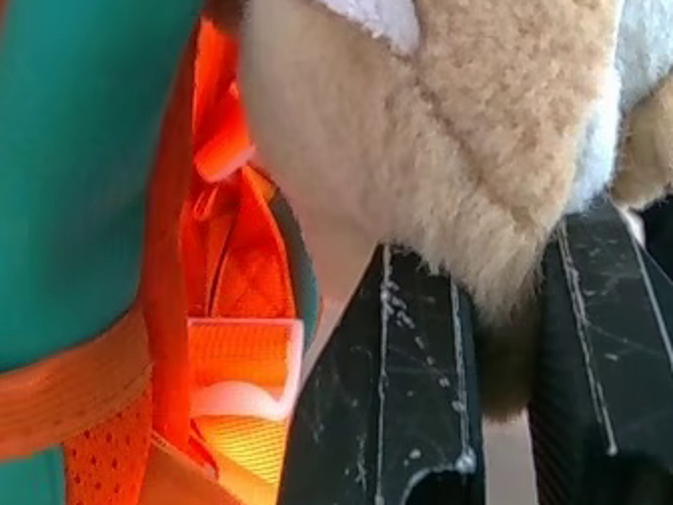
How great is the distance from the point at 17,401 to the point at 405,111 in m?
0.07

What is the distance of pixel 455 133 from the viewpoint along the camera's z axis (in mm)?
71

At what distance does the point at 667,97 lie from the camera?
0.09 meters

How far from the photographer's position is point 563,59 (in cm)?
7.1

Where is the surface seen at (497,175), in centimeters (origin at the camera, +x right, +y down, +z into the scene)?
(1.5, -0.7, 7.1)

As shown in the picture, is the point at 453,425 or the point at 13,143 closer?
the point at 453,425

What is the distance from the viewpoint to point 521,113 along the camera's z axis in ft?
0.23

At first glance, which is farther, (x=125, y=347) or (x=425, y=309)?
(x=125, y=347)

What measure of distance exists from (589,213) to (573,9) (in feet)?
0.07

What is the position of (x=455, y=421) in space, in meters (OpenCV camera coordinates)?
(0.009, 0.013, 0.063)

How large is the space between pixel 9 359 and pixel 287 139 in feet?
0.18

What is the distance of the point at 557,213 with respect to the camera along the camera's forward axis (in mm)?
72

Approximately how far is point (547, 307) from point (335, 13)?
0.109 ft

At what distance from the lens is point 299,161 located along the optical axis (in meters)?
0.08

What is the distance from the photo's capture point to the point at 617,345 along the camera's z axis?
0.212ft

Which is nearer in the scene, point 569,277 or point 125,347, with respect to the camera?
point 569,277

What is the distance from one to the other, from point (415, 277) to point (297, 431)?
17 mm

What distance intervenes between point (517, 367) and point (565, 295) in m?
0.01

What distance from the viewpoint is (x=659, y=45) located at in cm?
8.3

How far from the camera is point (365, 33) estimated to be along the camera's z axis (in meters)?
0.07

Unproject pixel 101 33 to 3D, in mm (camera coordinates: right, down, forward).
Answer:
(-26, -24, 87)
